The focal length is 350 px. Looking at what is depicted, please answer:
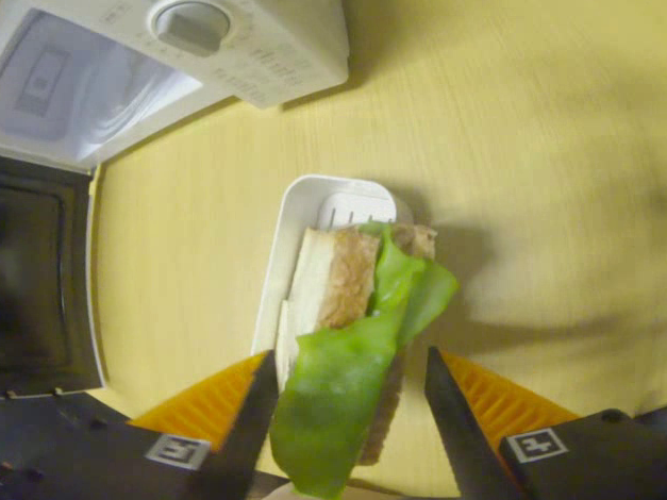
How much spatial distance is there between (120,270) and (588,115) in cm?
50.1

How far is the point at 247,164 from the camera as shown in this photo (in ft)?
0.921

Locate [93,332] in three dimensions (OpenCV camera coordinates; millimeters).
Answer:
(-343, 143, 387)

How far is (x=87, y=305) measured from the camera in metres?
0.387

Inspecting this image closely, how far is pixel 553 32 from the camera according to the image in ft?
0.530

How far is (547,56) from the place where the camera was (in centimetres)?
16.7

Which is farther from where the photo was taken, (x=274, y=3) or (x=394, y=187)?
(x=394, y=187)

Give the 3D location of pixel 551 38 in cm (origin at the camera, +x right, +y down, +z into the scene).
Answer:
(15.9, -17.0, 16.4)

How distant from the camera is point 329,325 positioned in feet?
0.395

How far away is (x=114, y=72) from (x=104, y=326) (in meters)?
0.396

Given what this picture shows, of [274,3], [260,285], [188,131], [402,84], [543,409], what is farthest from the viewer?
[188,131]

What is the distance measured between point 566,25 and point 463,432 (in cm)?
29.6

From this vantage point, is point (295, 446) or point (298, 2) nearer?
point (295, 446)

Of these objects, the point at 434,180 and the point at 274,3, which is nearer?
the point at 274,3

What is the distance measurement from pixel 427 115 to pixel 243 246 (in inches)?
7.26

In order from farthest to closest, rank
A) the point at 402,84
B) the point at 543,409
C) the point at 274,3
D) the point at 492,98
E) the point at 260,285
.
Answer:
the point at 260,285
the point at 402,84
the point at 492,98
the point at 274,3
the point at 543,409

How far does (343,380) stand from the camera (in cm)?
11.2

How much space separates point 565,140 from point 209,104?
11.68 inches

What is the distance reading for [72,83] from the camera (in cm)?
33.3

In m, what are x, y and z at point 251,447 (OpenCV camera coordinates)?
(-0.028, 0.077, 0.096)

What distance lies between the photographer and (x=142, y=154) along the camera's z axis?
361 millimetres

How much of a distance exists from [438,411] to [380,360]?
45mm

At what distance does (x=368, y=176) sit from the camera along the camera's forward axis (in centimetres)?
22.9
